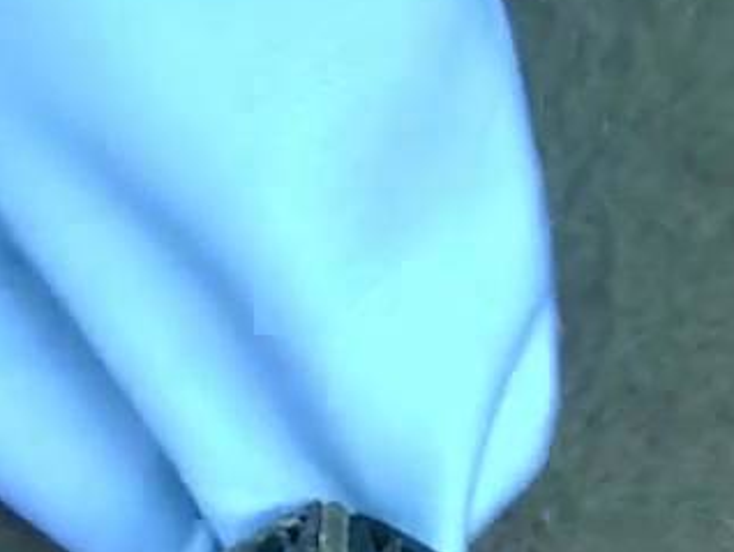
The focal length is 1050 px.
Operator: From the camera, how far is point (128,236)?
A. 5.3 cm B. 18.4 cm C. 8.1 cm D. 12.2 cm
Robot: D.
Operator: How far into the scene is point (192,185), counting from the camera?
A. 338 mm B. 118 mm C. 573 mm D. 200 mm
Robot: B.
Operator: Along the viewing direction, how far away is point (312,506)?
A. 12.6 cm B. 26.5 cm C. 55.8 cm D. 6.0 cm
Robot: A.
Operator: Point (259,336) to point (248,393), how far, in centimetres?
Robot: 0.8 cm
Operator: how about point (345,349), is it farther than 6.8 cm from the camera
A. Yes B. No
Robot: A.
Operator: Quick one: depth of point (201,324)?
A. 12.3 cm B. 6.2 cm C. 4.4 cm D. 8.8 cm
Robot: A.
